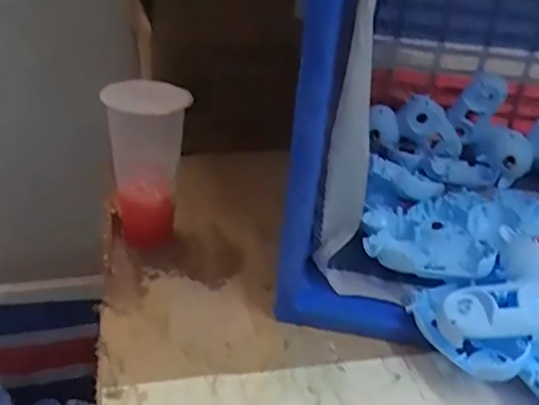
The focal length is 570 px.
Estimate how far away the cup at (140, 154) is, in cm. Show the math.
Opposite edges: (130, 79), (157, 244)
Real size ≈ 18.7 cm
Size in the image = sqrt((157 - 130)^2 + (244 - 79)^2) = 167 px
Depth = focal length * real size / size in the image = 570 * 18.7 / 167 = 63.8 cm
